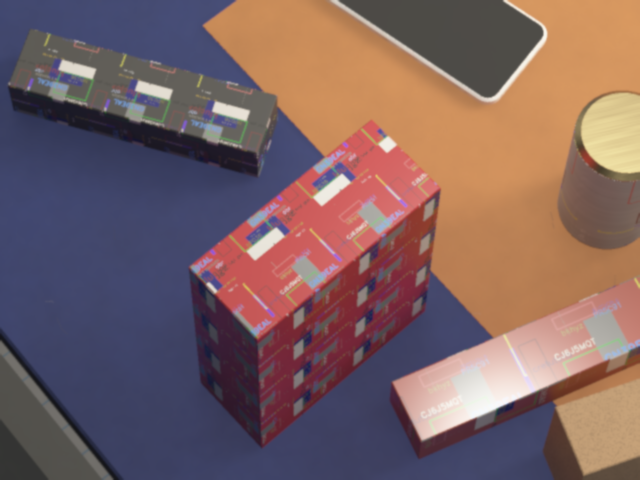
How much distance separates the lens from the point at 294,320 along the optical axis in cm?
149.1

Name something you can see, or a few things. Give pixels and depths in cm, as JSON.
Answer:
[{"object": "box", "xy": [144, 102], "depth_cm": 171.1}]

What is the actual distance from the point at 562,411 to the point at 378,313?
138 mm

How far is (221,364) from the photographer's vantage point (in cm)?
158.6

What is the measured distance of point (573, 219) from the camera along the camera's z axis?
169.1 centimetres

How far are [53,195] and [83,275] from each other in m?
0.065

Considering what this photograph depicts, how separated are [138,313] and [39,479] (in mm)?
481

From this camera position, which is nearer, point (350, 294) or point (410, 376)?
point (350, 294)

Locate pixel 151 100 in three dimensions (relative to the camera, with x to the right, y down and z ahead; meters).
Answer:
(-0.117, -0.097, 1.712)

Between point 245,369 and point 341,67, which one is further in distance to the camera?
point 341,67

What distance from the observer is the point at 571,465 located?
5.183 feet

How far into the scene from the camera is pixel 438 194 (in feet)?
4.964

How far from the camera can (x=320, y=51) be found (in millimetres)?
1773

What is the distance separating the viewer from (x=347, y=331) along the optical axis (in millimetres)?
1593

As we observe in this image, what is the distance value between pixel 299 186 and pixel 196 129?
214 millimetres

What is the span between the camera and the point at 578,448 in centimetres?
156.1

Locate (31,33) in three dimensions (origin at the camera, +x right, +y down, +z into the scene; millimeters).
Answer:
(-202, -145, 1732)
